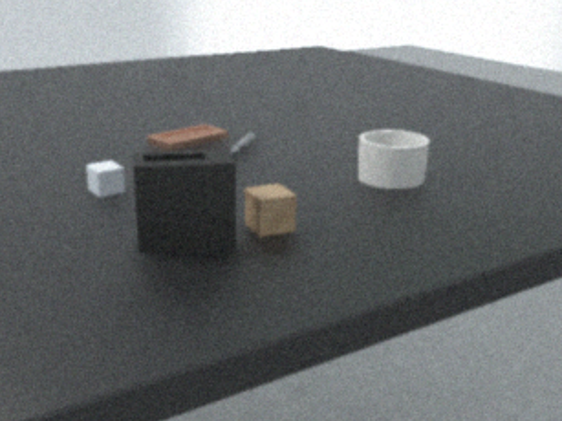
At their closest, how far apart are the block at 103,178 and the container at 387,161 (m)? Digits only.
0.22
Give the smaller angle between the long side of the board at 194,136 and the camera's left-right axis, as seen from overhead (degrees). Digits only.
44
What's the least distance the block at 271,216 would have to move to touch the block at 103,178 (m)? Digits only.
0.13
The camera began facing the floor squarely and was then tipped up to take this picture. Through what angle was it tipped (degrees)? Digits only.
70
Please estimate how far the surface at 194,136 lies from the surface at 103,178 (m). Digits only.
0.20
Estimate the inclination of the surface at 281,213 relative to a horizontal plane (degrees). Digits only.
90
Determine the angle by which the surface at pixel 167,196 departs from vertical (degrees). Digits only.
0
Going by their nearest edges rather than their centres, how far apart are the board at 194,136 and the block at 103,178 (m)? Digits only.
0.13
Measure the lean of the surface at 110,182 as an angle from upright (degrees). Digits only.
0
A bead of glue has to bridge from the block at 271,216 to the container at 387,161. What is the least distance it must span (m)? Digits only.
0.13
